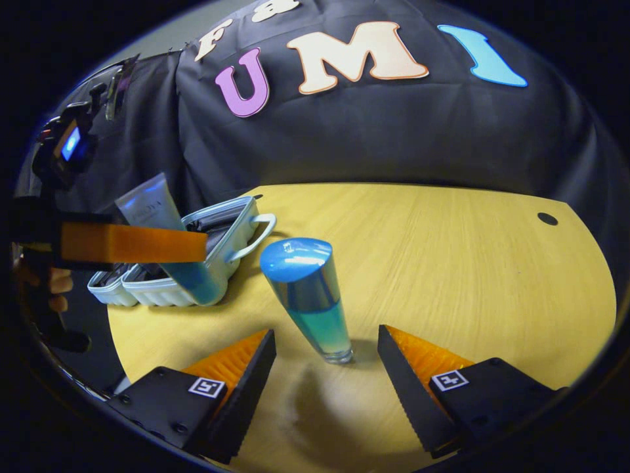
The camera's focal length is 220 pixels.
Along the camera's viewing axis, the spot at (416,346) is 10.3 centimeters out.
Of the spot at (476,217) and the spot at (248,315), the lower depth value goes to the spot at (248,315).
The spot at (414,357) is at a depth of 9.2 centimeters.
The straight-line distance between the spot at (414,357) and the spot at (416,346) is 1.3 centimeters.
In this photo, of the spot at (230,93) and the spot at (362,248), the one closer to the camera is the spot at (362,248).
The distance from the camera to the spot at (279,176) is 79.6 centimeters.
